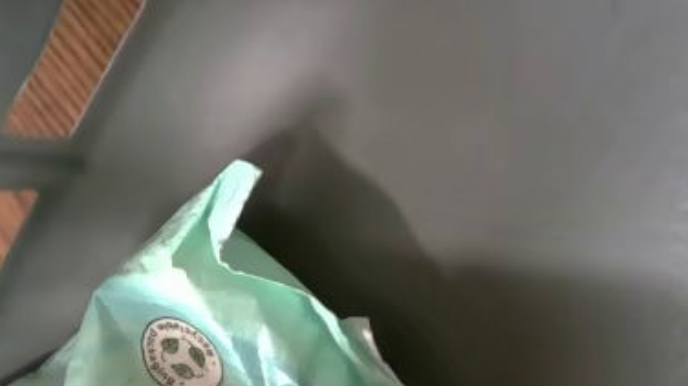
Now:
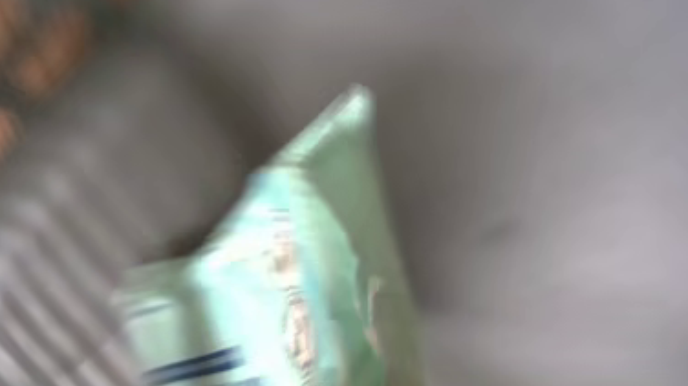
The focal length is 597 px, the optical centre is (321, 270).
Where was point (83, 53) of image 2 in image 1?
[37, 232]
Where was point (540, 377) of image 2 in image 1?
out of view
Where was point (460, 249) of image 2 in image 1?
out of view
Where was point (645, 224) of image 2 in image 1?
out of view
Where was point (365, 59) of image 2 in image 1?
[506, 195]
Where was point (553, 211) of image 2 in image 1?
out of view
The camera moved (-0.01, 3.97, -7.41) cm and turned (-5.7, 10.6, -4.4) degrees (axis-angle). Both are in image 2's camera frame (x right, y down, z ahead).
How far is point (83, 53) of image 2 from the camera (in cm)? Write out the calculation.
Match in image 1: (37, 232)
Lens distortion: small
With the camera's turn undone = (37, 232) rotated by (5.7, -10.6, 4.4) degrees = (-112, 134)
Shift in x = -112 - 83 = -195 px
Pixels from centre = -112 - 321 = -433 px
Depth = (focal length × move right - pixels from centre × move ahead) / shift = (597 × (-0.01) - (-433) × (-7.41)) / (-195) = (-5.97 - 3208.53) / (-195) = -3214.5 / (-195) = 16.5 cm
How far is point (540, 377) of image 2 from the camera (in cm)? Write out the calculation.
Match in image 1: out of view, so can't triangulate
Depth by eye ≈ 17.6 cm
